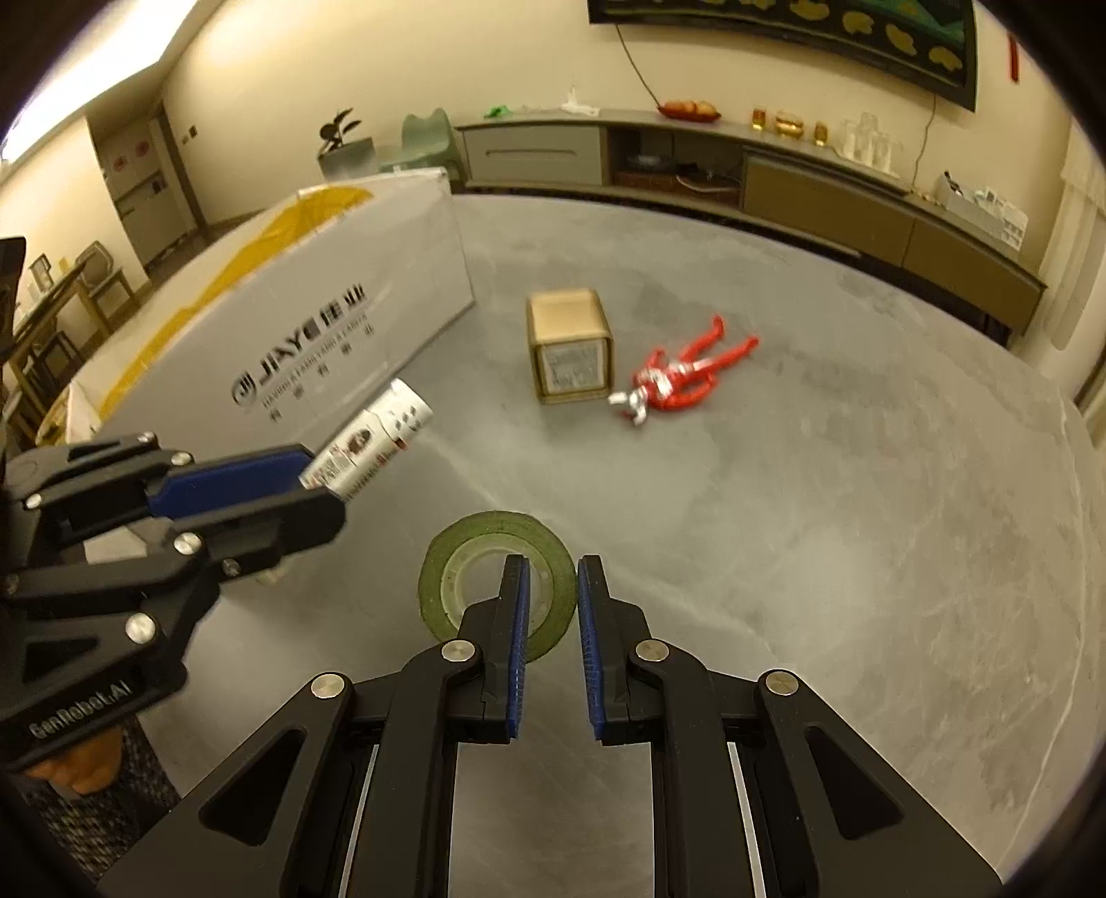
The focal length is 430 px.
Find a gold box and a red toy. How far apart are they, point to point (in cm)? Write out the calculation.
Gold box: pixel (566, 322), depth ≈ 23.3 cm
Red toy: pixel (666, 385), depth ≈ 23.8 cm
Difference in the image plane ≈ 6.7 cm
Depth difference = 23.8 - 23.3 = 0.5 cm
Straight-line distance = √(difference in the image plane² + depth difference²) = √(6.7² + 0.5²) = 6.7 cm
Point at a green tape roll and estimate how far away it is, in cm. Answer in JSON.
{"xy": [482, 535], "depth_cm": 12.6}
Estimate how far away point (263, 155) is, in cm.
219.5
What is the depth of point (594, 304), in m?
0.243
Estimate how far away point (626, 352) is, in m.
0.283
